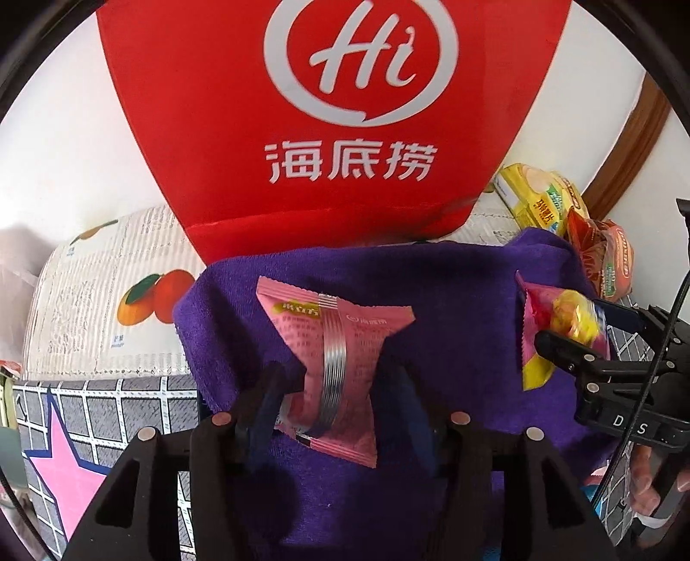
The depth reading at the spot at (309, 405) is 4.2 in.
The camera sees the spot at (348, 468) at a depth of 5.4 in.
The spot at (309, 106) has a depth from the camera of 3.8 in.
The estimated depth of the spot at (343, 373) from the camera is 4.2 in.
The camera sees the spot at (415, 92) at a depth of 3.7 in.
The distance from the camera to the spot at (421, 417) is 3.1 in.
